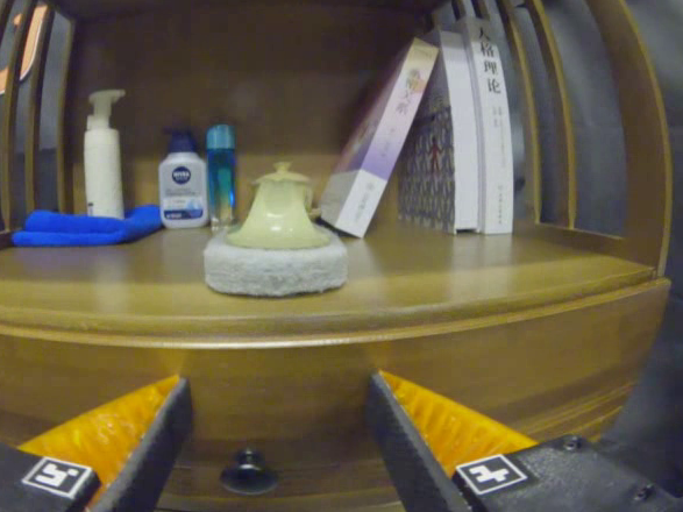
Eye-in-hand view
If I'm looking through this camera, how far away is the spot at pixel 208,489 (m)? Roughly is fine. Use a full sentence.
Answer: In camera coordinates, the spot at pixel 208,489 has a depth of 0.14 m.
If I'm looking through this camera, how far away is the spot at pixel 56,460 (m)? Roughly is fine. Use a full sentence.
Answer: In camera coordinates, the spot at pixel 56,460 has a depth of 0.06 m.
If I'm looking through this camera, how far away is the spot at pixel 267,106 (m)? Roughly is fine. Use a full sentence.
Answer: In camera coordinates, the spot at pixel 267,106 has a depth of 0.45 m.
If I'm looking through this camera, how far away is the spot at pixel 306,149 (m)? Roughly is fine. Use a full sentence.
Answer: In camera coordinates, the spot at pixel 306,149 has a depth of 0.47 m.
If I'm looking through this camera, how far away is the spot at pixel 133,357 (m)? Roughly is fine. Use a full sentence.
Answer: In camera coordinates, the spot at pixel 133,357 has a depth of 0.13 m.
